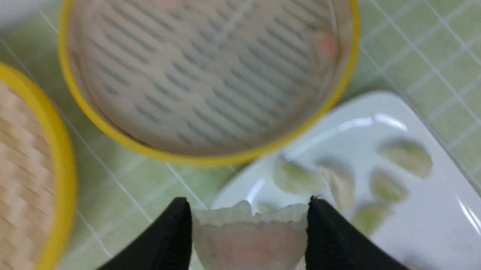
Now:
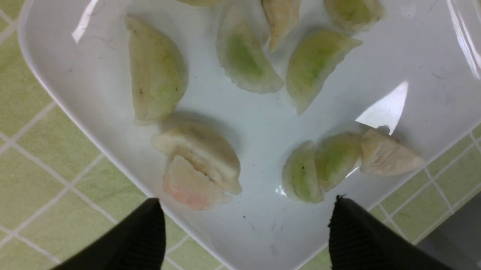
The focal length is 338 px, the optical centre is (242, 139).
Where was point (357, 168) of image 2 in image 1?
out of view
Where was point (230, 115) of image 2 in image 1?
hidden
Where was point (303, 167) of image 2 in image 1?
out of view
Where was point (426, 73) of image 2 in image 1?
[447, 227]
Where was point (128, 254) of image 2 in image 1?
on the gripper
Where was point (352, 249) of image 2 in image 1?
on the gripper
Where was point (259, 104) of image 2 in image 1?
hidden
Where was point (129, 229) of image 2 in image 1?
on the gripper
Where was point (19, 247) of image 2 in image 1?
out of view
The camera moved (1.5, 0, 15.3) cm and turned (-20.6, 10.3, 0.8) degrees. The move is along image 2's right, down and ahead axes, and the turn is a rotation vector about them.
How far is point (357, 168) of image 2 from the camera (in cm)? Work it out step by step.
In image 1: out of view, so can't triangulate
Estimated depth ≈ 24.4 cm
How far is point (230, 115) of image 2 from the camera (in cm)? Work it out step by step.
In image 1: hidden, so can't triangulate
Estimated depth ≈ 21.3 cm
